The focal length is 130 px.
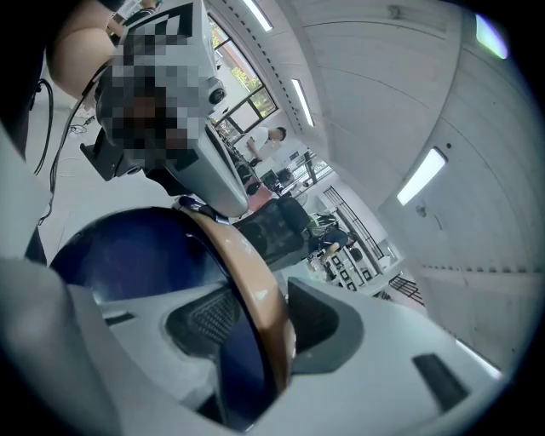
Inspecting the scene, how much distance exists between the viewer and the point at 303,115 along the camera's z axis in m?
3.066

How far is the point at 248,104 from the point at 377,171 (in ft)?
12.425

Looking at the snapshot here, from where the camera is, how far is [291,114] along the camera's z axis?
3475 mm

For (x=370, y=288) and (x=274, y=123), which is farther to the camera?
(x=274, y=123)

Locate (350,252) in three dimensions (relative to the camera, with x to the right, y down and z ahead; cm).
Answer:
(176.5, 74.4, 236.5)

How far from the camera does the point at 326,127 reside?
2353mm

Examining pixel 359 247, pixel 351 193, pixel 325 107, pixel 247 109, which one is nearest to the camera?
pixel 325 107

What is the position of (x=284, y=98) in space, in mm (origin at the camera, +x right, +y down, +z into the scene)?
(554, -3511, 2983)

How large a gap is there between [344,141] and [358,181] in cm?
110.8

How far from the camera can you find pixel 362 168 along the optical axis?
2333 millimetres

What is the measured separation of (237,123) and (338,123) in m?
2.962

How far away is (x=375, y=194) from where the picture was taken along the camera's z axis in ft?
7.832

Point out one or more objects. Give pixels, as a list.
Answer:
- tan handle (255,278)

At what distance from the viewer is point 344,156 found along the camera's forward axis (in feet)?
8.836

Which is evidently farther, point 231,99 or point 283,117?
point 283,117

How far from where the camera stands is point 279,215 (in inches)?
42.06

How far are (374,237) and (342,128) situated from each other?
6539 millimetres

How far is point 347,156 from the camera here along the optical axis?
260.0 cm
